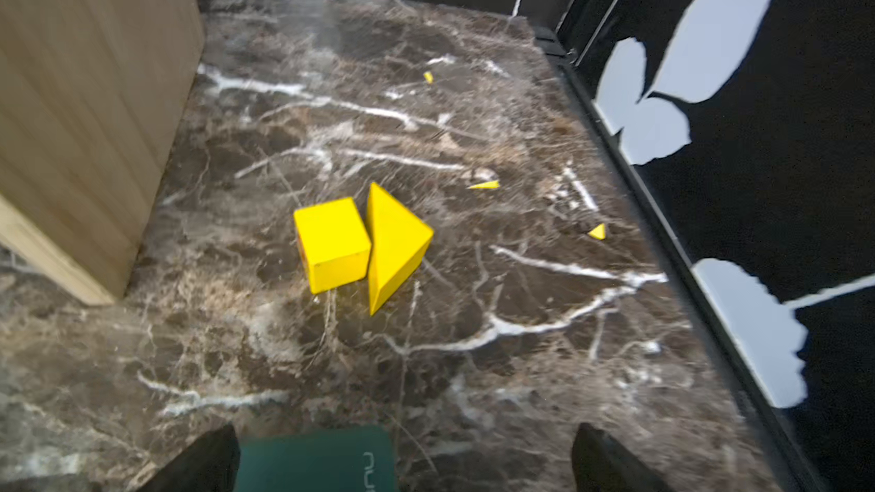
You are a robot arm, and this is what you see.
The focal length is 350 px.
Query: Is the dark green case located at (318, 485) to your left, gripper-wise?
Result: Yes
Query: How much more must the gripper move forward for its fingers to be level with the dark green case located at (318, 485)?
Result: Approximately 0.3 inches
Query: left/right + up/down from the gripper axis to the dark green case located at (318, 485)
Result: Left: 1.1 inches and down: 1.2 inches
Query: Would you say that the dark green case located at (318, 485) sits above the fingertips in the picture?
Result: No
